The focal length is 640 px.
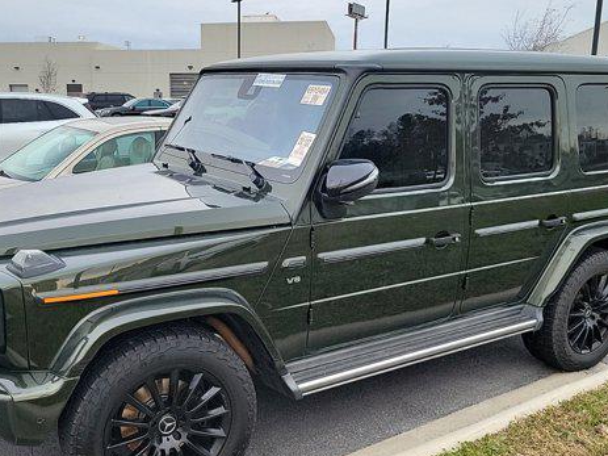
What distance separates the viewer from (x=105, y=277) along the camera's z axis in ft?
8.16

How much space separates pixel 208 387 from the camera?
9.11 feet

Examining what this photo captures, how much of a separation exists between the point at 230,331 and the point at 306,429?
1.03 meters

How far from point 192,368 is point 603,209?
3.02 metres

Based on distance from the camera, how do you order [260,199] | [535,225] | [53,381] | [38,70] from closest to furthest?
[53,381] → [260,199] → [535,225] → [38,70]

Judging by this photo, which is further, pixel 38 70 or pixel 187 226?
pixel 38 70

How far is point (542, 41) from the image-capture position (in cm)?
3170

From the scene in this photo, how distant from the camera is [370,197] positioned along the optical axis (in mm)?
3230

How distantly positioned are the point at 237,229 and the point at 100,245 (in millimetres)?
598

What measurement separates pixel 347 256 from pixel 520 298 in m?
1.53

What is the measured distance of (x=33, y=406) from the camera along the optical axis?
7.73 feet

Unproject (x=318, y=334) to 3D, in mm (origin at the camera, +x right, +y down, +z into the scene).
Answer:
(72, 532, 3207)

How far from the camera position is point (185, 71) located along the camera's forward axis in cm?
5656

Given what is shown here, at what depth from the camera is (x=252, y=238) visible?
2.86m

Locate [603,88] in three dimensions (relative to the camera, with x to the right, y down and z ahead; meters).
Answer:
(1.94, -0.90, 4.33)

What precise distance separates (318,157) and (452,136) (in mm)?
891

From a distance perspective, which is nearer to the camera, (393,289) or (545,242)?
(393,289)

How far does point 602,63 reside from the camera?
4.32 metres

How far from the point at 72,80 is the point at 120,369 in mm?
59214

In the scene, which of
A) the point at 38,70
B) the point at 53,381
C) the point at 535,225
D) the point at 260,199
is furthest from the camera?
the point at 38,70

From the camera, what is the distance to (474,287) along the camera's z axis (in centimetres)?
383

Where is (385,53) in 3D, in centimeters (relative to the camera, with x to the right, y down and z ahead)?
(42, -90, 340)

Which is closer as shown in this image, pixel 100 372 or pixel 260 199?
pixel 100 372
